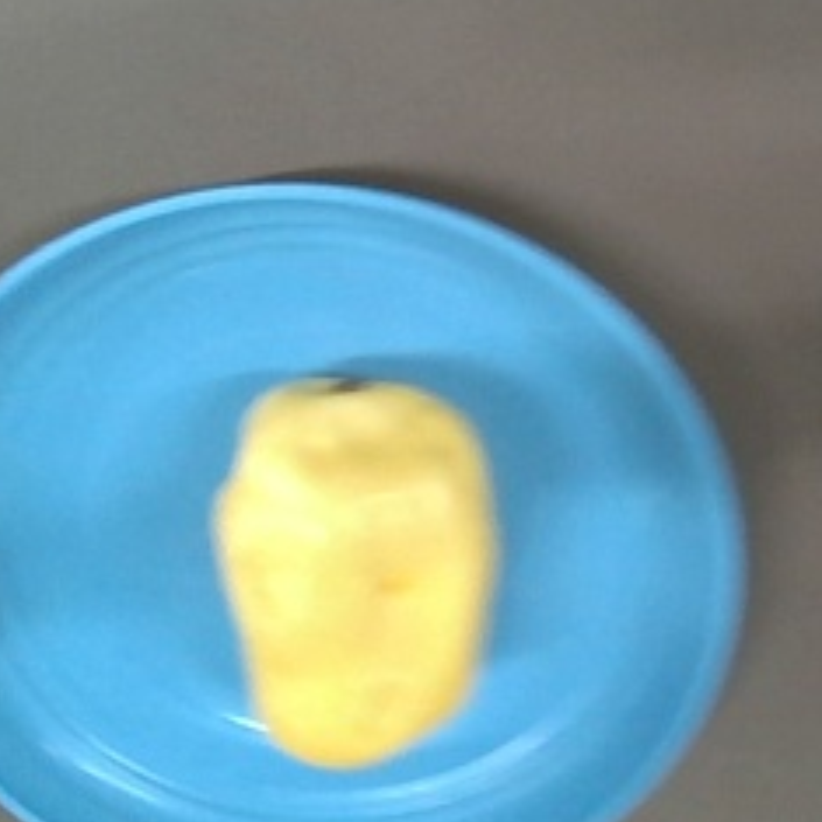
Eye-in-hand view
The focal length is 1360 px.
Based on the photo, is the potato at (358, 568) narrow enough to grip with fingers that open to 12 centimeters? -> Yep.
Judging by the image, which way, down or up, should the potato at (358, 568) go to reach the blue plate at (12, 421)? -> up
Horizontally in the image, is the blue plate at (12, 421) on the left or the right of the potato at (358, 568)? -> left
